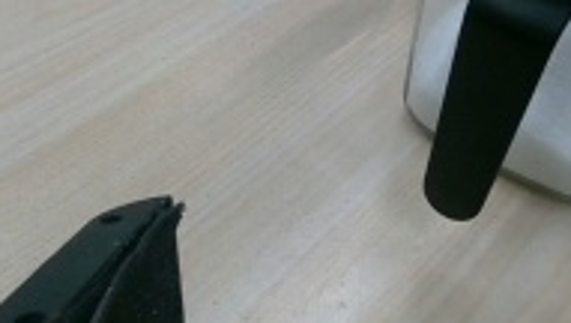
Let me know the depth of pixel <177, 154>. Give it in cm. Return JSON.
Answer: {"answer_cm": 19.4}
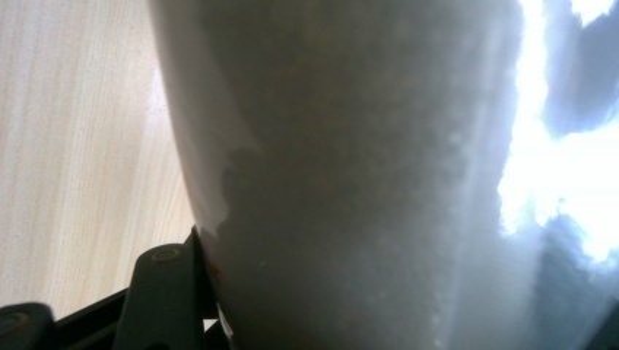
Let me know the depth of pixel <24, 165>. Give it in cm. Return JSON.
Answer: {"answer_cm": 15.4}
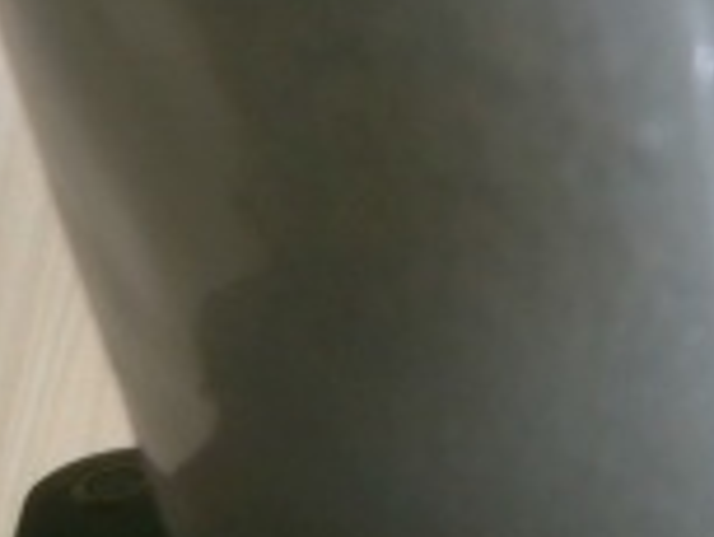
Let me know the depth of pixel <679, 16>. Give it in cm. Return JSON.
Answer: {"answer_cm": 4.9}
